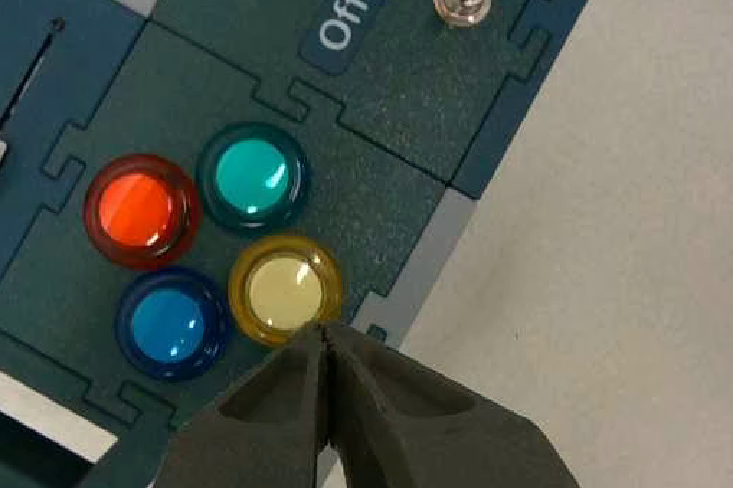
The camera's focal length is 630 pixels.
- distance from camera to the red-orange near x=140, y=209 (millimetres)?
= 173
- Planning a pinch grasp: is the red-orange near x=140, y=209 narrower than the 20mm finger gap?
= No
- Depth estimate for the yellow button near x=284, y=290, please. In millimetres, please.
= 173
